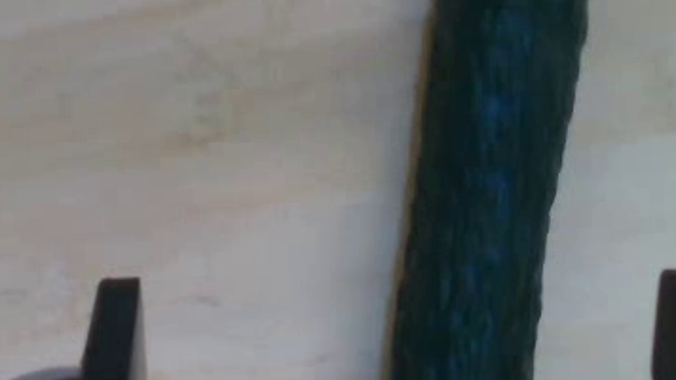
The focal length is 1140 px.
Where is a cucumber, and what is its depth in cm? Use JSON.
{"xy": [509, 27], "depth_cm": 30.9}
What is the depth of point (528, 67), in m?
0.307
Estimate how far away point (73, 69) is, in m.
0.361
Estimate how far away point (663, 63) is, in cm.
32.2
